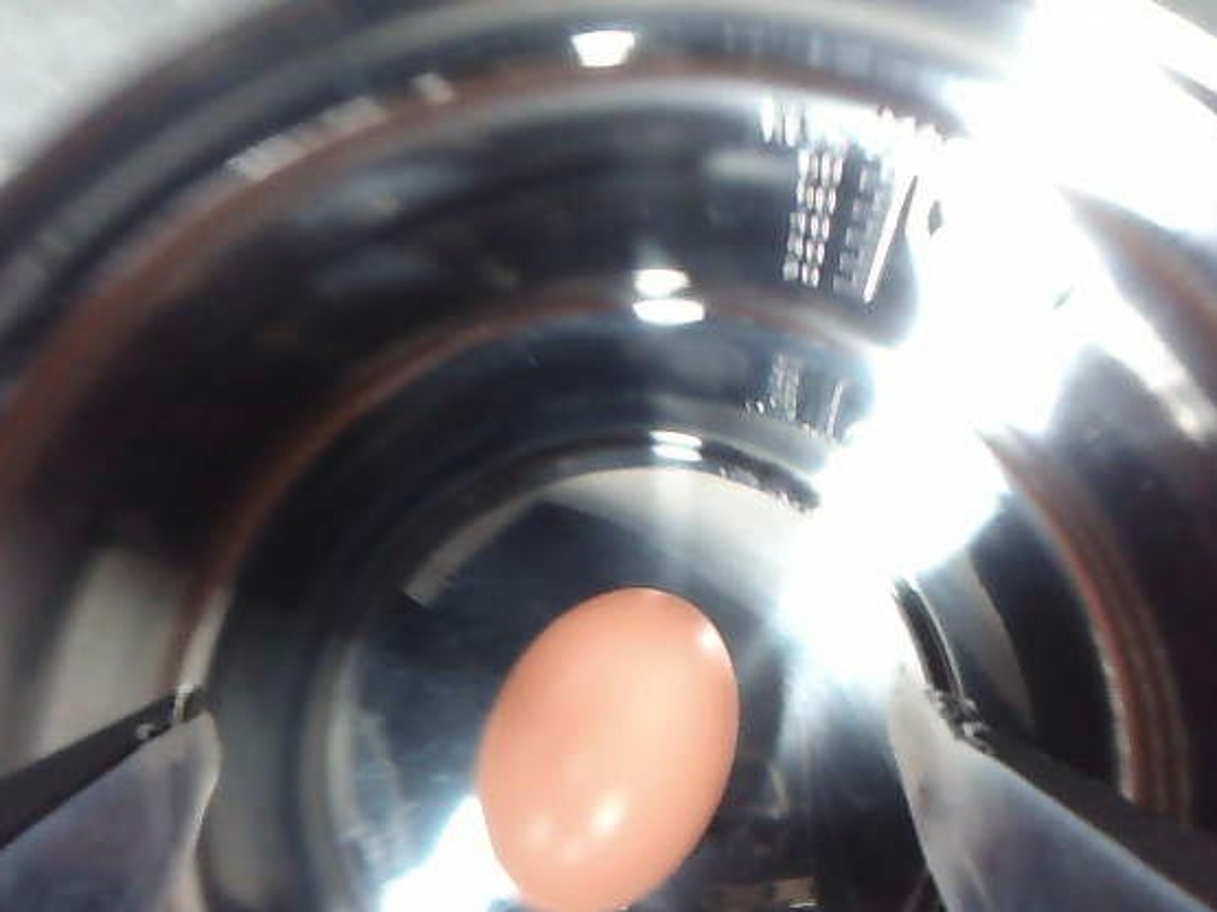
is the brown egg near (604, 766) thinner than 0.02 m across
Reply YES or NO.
NO
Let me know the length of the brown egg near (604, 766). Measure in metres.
0.057
